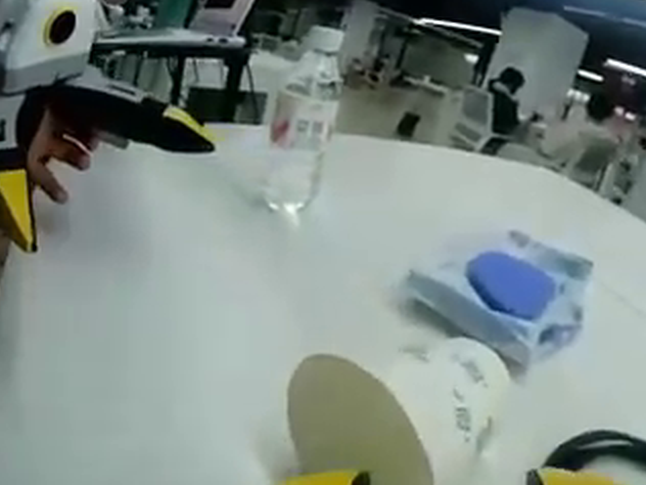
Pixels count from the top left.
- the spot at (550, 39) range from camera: 4029 millimetres.
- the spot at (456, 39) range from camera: 4583 millimetres.
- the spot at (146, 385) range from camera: 202 millimetres.
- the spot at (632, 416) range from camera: 222 millimetres.
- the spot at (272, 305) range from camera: 283 millimetres.
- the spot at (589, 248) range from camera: 525 millimetres.
